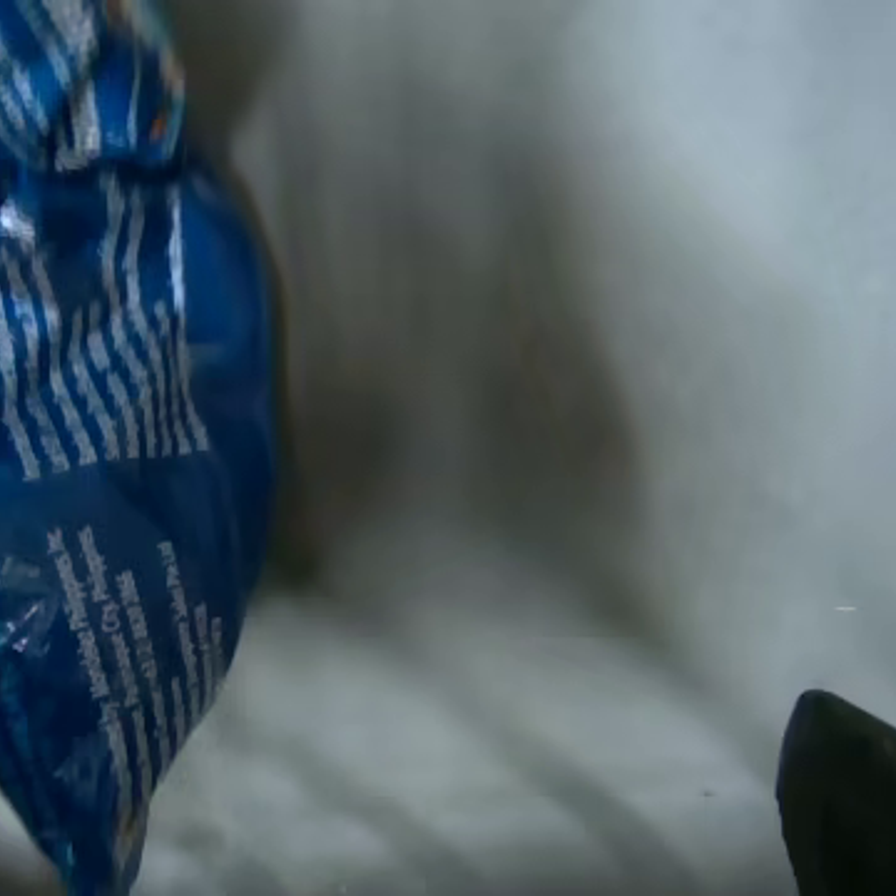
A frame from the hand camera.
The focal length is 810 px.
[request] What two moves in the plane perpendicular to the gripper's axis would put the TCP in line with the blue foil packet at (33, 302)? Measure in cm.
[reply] left: 3.4 cm, up: 4.8 cm
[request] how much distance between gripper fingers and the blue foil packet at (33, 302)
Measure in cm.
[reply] 6.1 cm
